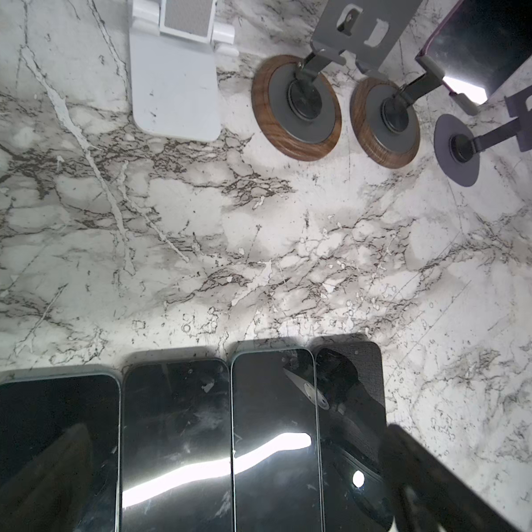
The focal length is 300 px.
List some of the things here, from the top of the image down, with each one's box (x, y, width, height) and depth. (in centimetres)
- white phone stand: [129, 0, 109, 142], 23.0 cm
- black smartphone: [316, 342, 77, 190], 25.1 cm
- black smartphone: [232, 349, 91, 183], 21.9 cm
- black smartphone: [120, 359, 114, 173], 19.5 cm

